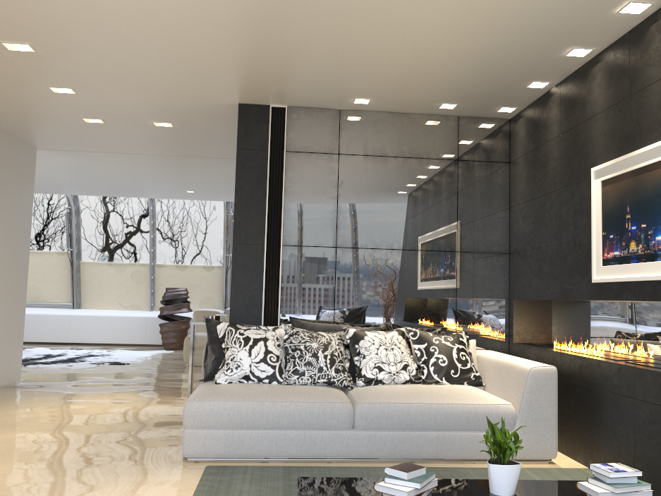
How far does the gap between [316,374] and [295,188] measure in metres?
1.83

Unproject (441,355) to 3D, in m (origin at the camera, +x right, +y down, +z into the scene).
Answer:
(0.90, 0.88, 5.11)

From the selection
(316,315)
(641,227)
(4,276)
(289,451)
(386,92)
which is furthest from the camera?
(4,276)

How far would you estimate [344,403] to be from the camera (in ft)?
14.2

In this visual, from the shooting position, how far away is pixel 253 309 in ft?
18.6

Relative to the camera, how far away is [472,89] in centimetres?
525

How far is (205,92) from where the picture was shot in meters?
5.53

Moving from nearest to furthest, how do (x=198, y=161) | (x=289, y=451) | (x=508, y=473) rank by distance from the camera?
(x=508, y=473), (x=289, y=451), (x=198, y=161)

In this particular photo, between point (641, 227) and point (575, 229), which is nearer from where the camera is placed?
point (641, 227)

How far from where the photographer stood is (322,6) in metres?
3.82

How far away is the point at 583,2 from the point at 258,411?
10.8 ft

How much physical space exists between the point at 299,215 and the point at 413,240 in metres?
1.09

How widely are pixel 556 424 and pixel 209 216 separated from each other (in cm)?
989

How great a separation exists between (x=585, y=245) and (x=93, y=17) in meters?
3.71

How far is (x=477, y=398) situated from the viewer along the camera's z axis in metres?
4.50

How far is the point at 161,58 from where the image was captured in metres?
4.74

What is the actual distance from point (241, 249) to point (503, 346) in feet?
8.54

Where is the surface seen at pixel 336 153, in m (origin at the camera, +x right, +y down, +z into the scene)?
(0.05, -0.89, 5.86)

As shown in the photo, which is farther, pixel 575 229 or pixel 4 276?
pixel 4 276

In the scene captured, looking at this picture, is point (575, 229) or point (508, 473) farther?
point (575, 229)

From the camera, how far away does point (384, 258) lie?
582 cm

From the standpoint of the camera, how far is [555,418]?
14.6ft

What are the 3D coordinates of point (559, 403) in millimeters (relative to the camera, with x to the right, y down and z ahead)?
(1763, 1199, 4811)
